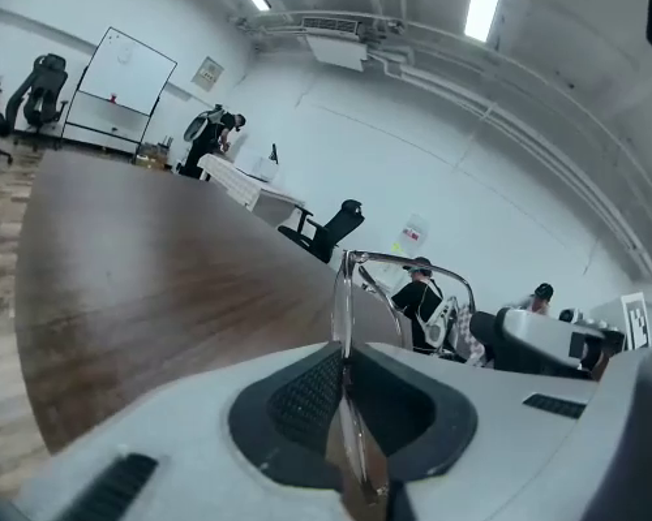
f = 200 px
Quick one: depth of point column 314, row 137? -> 2576 millimeters.
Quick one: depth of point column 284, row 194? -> 2213 millimeters.
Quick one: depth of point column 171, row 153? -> 2894 millimeters.
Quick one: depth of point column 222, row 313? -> 321 millimeters.
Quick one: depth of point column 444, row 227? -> 2101 millimeters.
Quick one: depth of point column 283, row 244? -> 750 millimeters.
